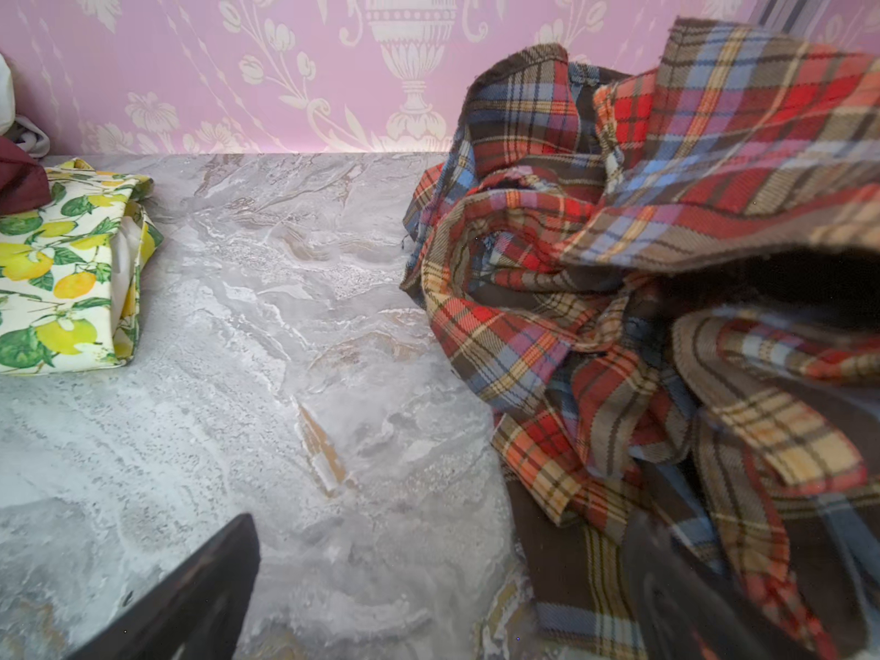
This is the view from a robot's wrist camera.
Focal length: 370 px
From the hand camera's perspective, the lemon-print cloth at (22, 287) is offset from the gripper centerline by 1 cm up.
The side-to-side move that centers the gripper on the lemon-print cloth at (22, 287) is 23 cm left.
Depth-wise, along the approach, the lemon-print cloth at (22, 287) lies in front of the fingers by 14 cm.
